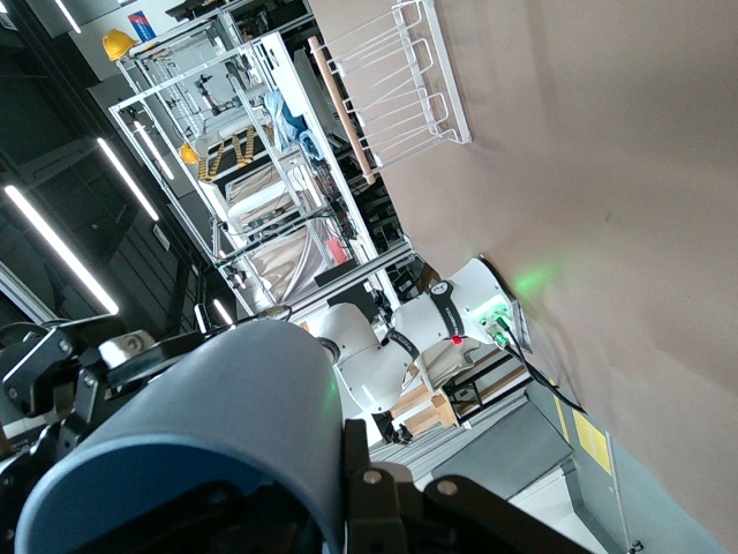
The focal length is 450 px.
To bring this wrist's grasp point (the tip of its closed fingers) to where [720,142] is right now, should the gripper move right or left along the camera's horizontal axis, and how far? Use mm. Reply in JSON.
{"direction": "right", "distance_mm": 291}

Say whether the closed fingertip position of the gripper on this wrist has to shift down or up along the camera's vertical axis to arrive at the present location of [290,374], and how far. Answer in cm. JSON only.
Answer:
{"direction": "up", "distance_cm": 2.9}

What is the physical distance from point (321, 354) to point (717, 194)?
1.284 ft

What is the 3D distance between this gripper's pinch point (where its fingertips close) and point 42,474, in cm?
29.3

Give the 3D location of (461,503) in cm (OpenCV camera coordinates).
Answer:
(2.1, 5.3, 10.4)

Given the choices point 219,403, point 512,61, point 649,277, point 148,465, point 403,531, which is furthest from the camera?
point 512,61

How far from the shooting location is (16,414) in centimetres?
33.7

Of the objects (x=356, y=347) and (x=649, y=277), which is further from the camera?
(x=356, y=347)

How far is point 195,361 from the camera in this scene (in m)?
0.14

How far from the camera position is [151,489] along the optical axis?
0.486 ft

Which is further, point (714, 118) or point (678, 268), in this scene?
point (678, 268)

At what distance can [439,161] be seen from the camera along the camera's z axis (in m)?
0.98

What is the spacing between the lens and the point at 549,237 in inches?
27.32

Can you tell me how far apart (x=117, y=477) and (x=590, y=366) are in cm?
80.3

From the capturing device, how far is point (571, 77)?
0.47 meters

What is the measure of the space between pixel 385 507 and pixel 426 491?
14 mm

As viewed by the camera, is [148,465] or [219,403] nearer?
[219,403]

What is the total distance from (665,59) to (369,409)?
0.73 m

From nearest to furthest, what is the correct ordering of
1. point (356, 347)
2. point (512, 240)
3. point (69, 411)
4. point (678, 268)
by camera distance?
point (69, 411)
point (678, 268)
point (512, 240)
point (356, 347)

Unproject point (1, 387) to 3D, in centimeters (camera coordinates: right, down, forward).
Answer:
(-28.5, 8.3, 34.0)

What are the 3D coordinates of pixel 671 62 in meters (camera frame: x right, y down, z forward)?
(0.244, -0.176, 0.360)

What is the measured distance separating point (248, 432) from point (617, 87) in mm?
467

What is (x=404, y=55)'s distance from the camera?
2.695 feet

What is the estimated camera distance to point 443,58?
702 mm

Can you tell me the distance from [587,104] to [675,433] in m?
0.48

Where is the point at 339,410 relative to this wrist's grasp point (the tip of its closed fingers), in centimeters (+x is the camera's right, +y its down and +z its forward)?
(-0.1, -1.4, -0.7)

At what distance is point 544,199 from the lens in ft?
2.13
